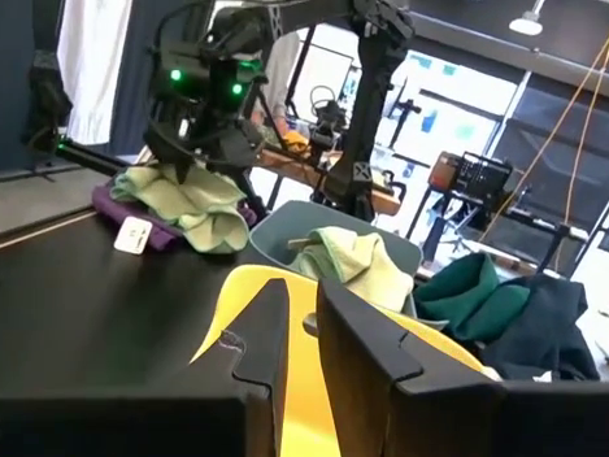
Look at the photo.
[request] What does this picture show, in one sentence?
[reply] A robot gripper's view of a black table with folded cloths, a yellow container and a grey bin, with another robot arm working at the left.
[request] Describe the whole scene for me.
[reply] A wrist camera looks past two dark gripper jaws at a black table, with a yellow container right behind the jaws and a grey bin holding a pale cloth beyond it. Another black robot arm with green lights is over a pile of light green and purple cloth on the left, and dark green and navy fabric lies on the right. Large bright windows and assorted equipment fill the background.
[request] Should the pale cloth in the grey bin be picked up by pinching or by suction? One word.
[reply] Pinching
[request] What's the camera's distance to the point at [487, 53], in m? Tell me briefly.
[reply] That's 2.92m.
